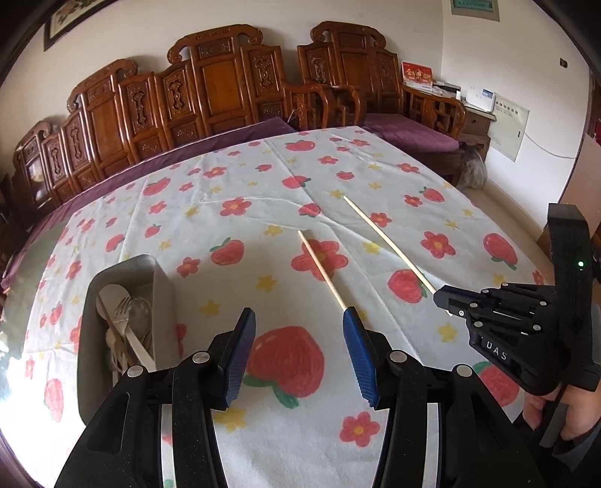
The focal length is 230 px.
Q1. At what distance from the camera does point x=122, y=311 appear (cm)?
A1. 21.0 centimeters

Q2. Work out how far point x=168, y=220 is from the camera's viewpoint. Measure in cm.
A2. 37.4 centimeters

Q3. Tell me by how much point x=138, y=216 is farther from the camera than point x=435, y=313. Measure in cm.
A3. 16.8 centimeters

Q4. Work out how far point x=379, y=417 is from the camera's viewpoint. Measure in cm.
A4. 16.2 centimeters

